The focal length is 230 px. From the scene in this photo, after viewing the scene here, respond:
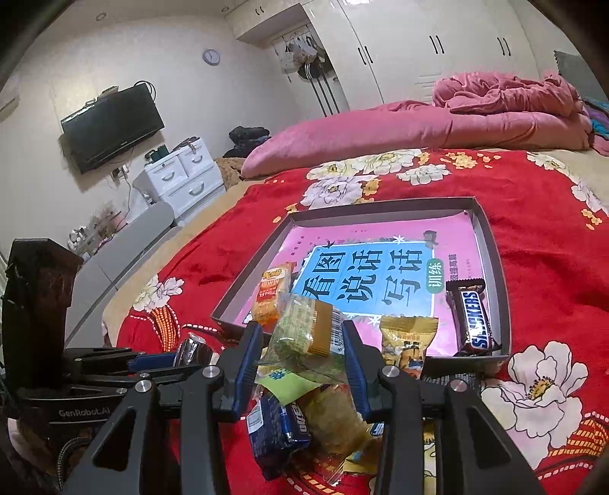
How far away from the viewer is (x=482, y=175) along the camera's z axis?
0.958 feet

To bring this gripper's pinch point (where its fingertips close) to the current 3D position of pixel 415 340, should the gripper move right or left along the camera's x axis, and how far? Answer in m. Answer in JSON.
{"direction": "right", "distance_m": 0.070}

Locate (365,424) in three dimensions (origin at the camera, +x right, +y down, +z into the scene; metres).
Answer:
(0.044, 0.108, 0.129)

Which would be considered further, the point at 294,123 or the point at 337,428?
the point at 294,123

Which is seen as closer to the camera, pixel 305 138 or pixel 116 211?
pixel 305 138

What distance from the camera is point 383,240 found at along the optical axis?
0.297 metres

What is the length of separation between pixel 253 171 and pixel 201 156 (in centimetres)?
93.9

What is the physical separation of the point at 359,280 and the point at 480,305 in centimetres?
13.7

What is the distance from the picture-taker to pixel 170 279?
44.8 cm

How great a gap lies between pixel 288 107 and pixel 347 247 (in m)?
3.379

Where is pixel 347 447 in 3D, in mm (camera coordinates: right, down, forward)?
(31, 123, 122)

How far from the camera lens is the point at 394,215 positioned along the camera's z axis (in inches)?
12.55

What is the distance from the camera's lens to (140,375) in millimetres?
112

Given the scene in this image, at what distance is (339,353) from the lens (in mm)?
105

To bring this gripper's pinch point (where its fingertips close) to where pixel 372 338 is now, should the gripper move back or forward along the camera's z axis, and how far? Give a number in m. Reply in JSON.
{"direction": "forward", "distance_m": 0.071}

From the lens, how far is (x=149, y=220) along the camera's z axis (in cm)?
117.2

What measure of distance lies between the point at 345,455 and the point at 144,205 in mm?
1581

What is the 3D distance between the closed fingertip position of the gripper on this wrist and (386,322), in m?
0.056

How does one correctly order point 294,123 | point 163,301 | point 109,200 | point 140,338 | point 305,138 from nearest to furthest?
point 140,338 < point 163,301 < point 305,138 < point 109,200 < point 294,123

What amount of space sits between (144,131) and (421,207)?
1.905m

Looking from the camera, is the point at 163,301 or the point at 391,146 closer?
the point at 163,301

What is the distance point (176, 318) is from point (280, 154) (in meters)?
0.649

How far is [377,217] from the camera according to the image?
33.6cm

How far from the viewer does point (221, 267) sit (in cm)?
40.8

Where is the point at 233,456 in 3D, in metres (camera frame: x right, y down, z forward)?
(-0.060, 0.167, 0.149)

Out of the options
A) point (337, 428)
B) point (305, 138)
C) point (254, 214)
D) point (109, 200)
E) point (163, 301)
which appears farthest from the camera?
point (109, 200)

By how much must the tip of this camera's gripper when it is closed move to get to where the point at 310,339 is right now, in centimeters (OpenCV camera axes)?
(0.3, -0.3, -2.5)
